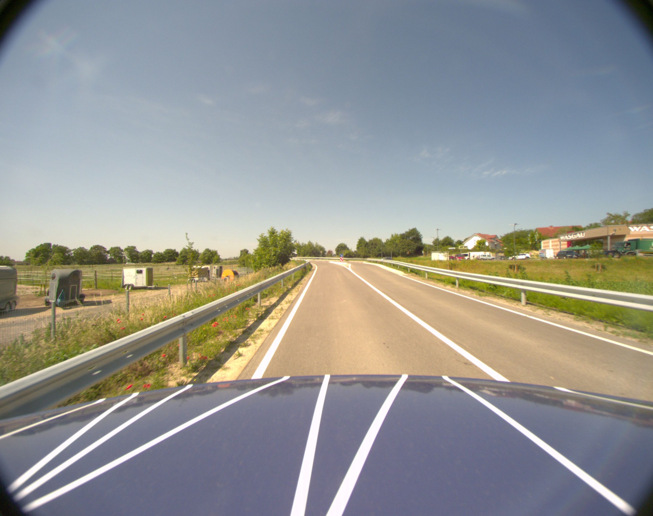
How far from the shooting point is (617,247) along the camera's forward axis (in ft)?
134

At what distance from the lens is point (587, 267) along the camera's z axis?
36.4 meters

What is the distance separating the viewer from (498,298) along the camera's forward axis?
29.0 ft

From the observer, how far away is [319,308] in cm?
728

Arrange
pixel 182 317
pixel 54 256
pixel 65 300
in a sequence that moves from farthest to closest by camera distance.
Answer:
pixel 54 256 > pixel 65 300 > pixel 182 317

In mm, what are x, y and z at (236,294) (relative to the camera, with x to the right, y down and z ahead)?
(-3487, 1297, 8778)

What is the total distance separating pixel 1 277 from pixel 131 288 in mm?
13377

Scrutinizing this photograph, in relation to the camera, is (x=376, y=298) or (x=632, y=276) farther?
(x=632, y=276)

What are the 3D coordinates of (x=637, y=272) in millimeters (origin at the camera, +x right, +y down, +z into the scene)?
(44507, 1748, 33015)

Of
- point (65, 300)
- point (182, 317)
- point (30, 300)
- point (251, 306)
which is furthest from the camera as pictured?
point (30, 300)

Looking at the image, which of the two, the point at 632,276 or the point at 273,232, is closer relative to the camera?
the point at 273,232

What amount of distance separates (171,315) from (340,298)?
17.8 feet

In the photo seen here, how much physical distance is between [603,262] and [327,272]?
153ft

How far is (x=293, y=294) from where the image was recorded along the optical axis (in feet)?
33.4

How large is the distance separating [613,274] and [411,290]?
146 feet

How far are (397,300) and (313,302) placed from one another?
9.90ft

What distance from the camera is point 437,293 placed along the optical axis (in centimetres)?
985

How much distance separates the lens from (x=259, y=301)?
8.49m

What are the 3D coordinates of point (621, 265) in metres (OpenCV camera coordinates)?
(44.93, 0.76, 35.11)

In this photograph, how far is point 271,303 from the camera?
27.6ft

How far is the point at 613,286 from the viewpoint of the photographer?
80.9 ft

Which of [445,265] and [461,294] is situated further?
[445,265]

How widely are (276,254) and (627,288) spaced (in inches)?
1418
